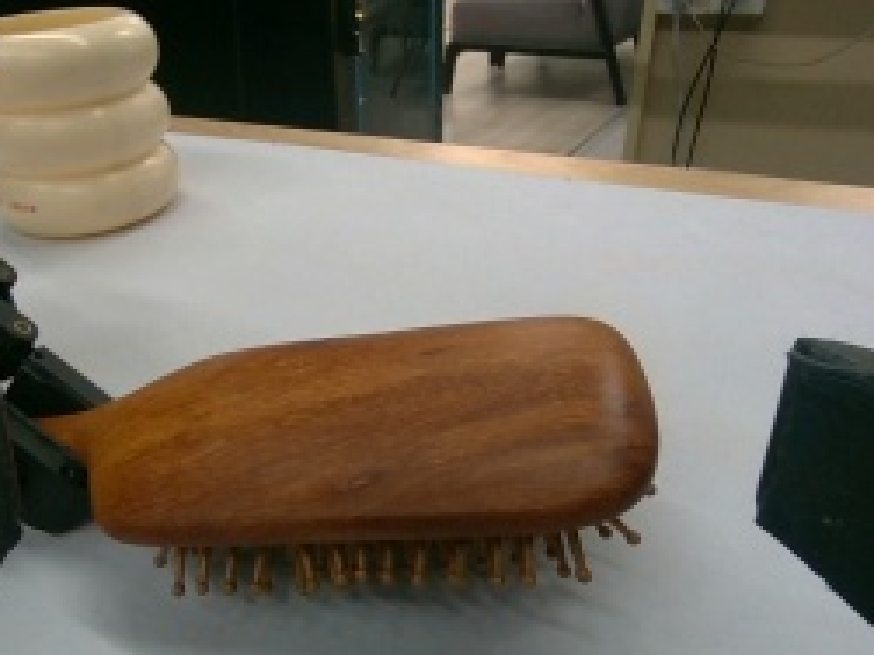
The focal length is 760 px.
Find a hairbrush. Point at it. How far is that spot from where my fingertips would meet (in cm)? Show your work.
Where the fingertips would meet: pixel (392, 427), depth ≈ 11.2 cm
Hairbrush: pixel (412, 458), depth ≈ 15.3 cm
Ahead = object depth - fingertip depth = 15.3 - 11.2 = 4.1 cm
Right of the fingertips ≈ 0.7 cm
Down from the fingertips ≈ 0.9 cm
Distance = sqrt(ahead^2 + right^2 + down^2) = sqrt(4.1^2 + 0.7^2 + 0.9^2) = 4.3 cm
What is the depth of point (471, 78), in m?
3.82
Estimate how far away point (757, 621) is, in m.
0.17
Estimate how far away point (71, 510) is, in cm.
20.0
